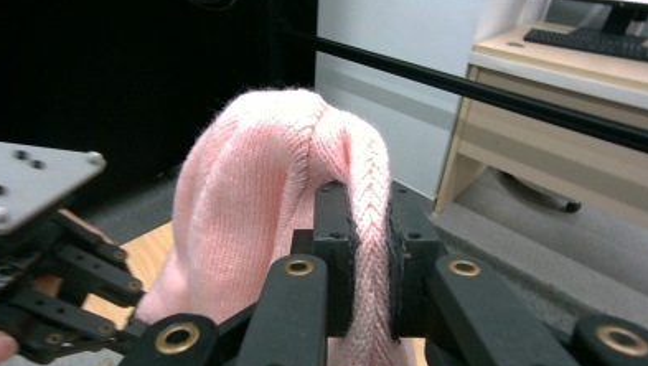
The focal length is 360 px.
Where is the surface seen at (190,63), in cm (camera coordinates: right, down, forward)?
(-51.3, -46.1, 139.2)

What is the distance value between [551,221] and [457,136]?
2.067 ft

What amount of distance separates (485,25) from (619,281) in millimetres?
1056

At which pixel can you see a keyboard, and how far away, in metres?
(601, 43), 1.164 metres

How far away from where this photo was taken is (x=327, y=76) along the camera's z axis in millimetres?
1696

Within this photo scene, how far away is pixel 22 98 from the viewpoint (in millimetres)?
1074

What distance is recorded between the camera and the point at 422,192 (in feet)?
5.230

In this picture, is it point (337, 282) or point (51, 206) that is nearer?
point (337, 282)

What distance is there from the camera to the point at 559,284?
127.9 cm

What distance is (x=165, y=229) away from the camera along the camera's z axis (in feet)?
2.060

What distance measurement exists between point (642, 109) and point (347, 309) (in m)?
1.232

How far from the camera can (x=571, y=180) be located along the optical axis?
45.97 inches

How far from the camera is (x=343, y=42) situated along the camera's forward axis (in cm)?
153.2

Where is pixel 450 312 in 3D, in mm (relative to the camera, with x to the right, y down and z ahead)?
(22, 23, 62)

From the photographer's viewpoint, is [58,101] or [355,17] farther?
[355,17]

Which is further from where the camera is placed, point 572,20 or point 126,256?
point 572,20

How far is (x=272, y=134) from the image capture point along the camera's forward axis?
107 millimetres

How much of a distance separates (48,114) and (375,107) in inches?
46.60
